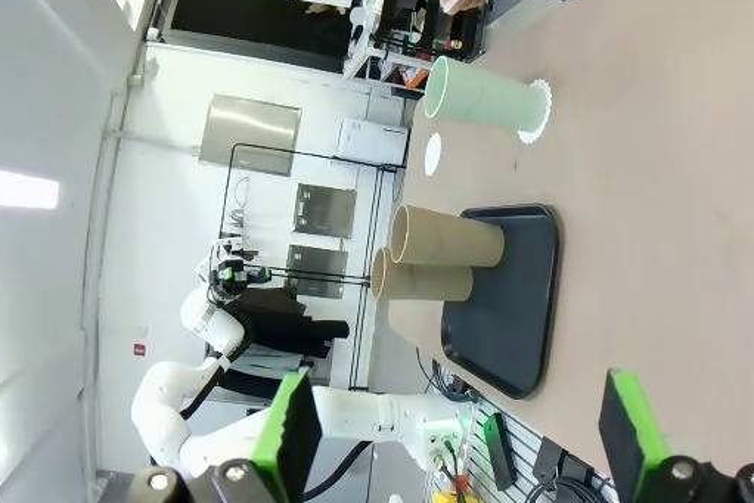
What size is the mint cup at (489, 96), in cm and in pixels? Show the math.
Real span ≈ 17.2 cm
Edge pixels: (427, 86), (546, 106)
Span in the image = sqrt((546 - 427)^2 + (106 - 86)^2) = 121 px
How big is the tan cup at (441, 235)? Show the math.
Real span ≈ 17.1 cm
Edge pixels: (391, 233), (503, 239)
Span in the image = sqrt((503 - 391)^2 + (239 - 233)^2) = 112 px
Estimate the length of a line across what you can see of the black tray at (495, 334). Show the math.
Real span ≈ 26.7 cm
Edge pixels: (490, 384), (509, 207)
Span in the image = sqrt((509 - 490)^2 + (384 - 207)^2) = 178 px
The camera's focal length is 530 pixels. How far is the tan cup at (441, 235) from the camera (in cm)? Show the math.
Distance = focal length * real span / span in the image = 530 * 17.1 / 112 = 80.9 cm
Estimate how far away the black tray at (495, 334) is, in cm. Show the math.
Distance = focal length * real span / span in the image = 530 * 26.7 / 178 = 79.5 cm
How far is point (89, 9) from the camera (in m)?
2.834
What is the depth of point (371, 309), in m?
4.723
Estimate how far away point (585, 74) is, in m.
0.644
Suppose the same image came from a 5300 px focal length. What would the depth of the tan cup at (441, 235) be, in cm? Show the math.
Distance = focal length * real span / span in the image = 5300 * 17.1 / 112 = 809.2 cm
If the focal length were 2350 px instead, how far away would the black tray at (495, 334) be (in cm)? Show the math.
Distance = focal length * real span / span in the image = 2350 * 26.7 / 178 = 352.5 cm
